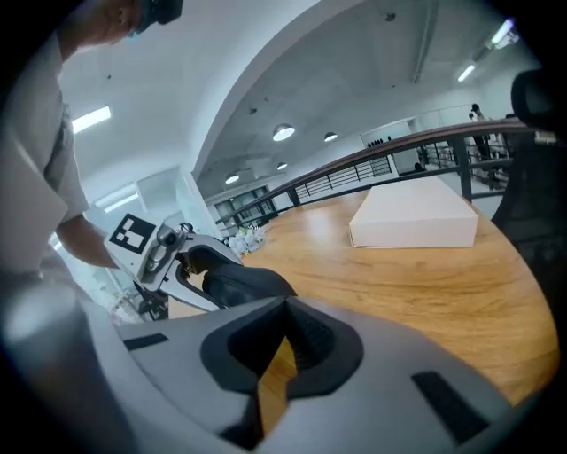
Query: If you measured from the camera, how much farther would the spot at column 372, row 200 be than the spot at column 214, row 253?
Result: 12.9 cm.
Query: What is the distance between the camera and the spot at column 197, row 266?
Result: 20.6 cm.
Query: Work out how far the spot at column 328, row 261 is from the spot at column 197, row 266.
Result: 26.1 cm.
Query: Compute the depth of the spot at column 172, row 160 in camera coordinates.
Result: 190.0 cm.
